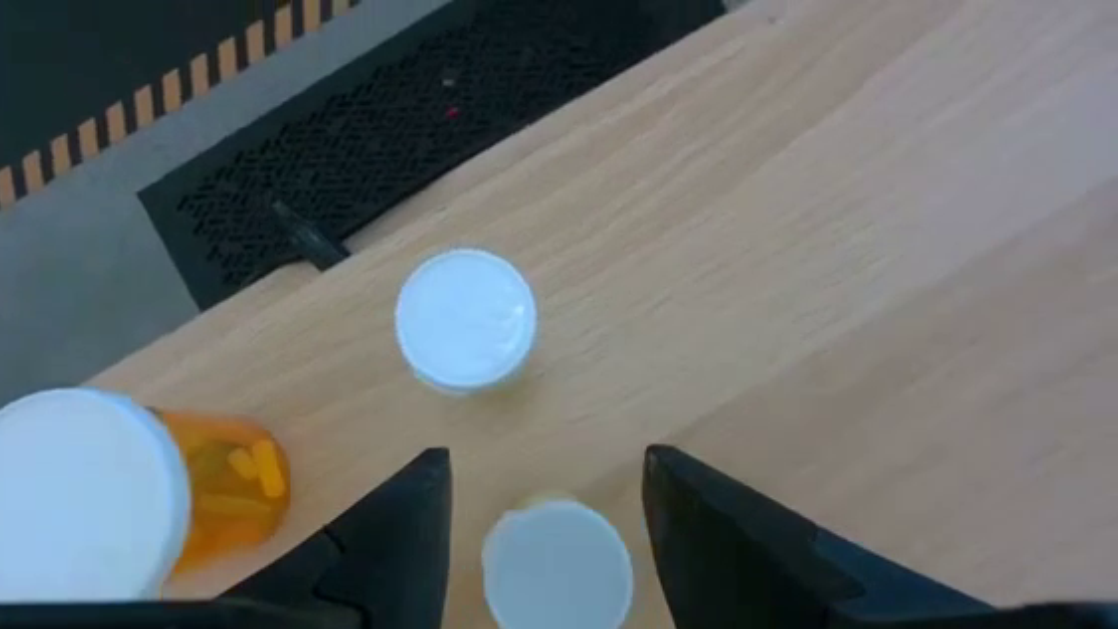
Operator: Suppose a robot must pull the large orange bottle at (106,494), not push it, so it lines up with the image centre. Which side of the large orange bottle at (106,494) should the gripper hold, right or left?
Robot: right
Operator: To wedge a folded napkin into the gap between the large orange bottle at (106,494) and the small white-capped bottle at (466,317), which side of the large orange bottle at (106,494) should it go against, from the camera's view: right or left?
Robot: right
